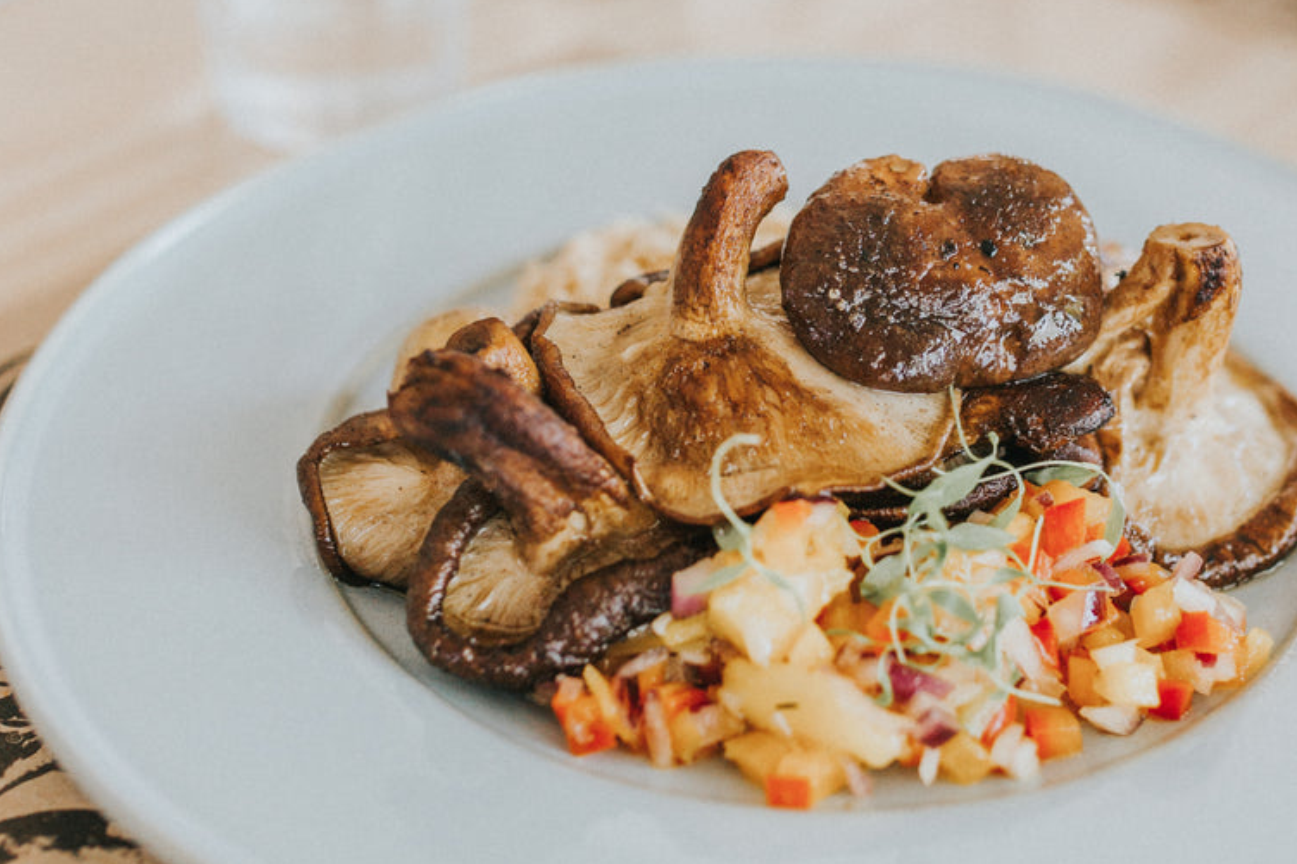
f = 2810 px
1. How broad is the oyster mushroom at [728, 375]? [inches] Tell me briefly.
Measured across, the oyster mushroom at [728, 375] comes to 2.3 in.
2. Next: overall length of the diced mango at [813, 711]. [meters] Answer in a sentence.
The estimate for the length of the diced mango at [813, 711] is 0.029 m.
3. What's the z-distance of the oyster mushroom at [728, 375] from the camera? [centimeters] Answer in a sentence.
Looking through the camera, the oyster mushroom at [728, 375] is about 45.7 cm away.
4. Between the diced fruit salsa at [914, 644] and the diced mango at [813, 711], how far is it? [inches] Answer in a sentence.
The distance from the diced mango at [813, 711] to the diced fruit salsa at [914, 644] is 0.8 in.
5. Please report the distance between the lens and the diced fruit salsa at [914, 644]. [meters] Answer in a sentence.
The diced fruit salsa at [914, 644] has a depth from the camera of 0.440 m.
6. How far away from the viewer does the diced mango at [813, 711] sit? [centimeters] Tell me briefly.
The diced mango at [813, 711] sits 43.1 cm from the camera.
